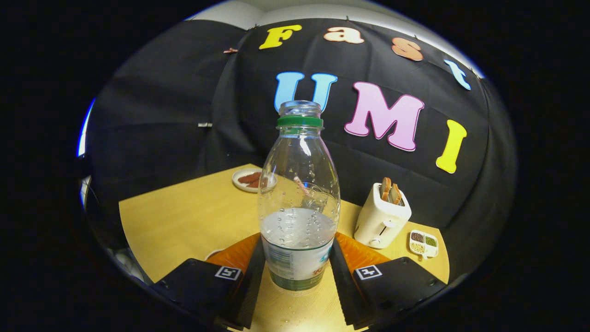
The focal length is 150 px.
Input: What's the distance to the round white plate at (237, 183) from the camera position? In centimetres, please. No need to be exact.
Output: 59 centimeters
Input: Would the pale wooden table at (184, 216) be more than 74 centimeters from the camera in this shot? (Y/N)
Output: N
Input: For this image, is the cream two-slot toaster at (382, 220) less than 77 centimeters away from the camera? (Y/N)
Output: Y
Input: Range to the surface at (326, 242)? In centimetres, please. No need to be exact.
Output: 10 centimeters
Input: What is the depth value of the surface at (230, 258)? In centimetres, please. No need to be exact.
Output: 9 centimeters
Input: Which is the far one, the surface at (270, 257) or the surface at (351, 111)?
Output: the surface at (351, 111)
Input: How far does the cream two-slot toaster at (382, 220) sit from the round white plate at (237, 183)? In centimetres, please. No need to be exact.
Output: 54 centimeters
